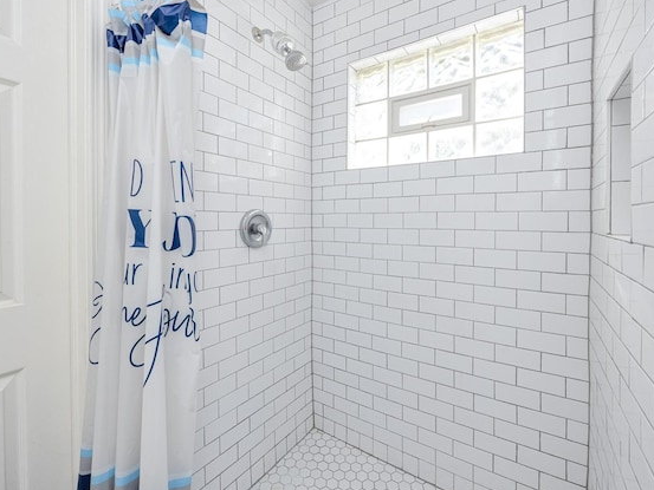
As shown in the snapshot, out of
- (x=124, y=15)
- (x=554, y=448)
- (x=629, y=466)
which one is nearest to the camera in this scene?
(x=629, y=466)

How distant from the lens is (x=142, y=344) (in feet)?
3.24

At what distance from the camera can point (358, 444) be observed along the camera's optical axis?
1.82m

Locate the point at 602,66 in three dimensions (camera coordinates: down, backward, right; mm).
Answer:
(-588, -1036, 908)

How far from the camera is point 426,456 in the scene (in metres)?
1.61

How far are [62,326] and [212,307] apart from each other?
0.51 m

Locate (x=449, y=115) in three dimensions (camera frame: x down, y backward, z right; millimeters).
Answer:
(-673, -1625, 637)

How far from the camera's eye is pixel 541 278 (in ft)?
4.37

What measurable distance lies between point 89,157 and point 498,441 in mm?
1992

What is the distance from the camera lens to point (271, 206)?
5.46ft

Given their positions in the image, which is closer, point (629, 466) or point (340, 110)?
point (629, 466)

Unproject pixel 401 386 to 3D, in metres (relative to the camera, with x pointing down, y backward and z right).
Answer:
(0.76, -1.68, 0.40)

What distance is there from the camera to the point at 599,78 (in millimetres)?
1101

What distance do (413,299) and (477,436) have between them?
682 mm

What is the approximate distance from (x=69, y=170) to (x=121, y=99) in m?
0.29

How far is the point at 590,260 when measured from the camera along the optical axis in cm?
122

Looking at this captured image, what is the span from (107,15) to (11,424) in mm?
1332

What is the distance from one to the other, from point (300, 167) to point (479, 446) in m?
1.70

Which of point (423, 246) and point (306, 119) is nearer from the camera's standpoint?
point (423, 246)

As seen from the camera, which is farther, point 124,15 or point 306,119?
point 306,119

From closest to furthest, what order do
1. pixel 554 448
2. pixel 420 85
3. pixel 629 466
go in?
pixel 629 466 → pixel 554 448 → pixel 420 85

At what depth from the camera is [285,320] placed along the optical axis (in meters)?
1.79

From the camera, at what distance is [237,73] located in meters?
1.47
